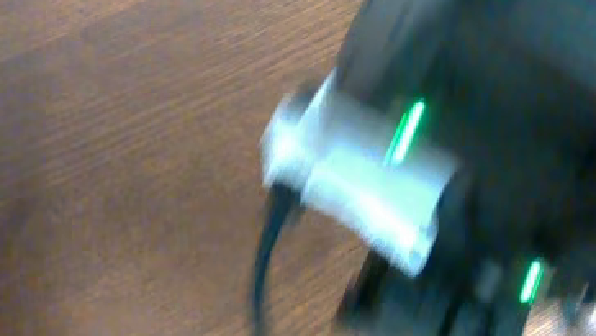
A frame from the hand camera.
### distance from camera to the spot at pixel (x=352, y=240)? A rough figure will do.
0.35 m.

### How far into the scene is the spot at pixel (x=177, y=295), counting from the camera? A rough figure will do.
0.35 m.

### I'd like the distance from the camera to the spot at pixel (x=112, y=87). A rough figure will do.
0.39 m.

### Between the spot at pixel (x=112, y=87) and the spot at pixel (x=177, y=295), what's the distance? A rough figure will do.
0.15 m.

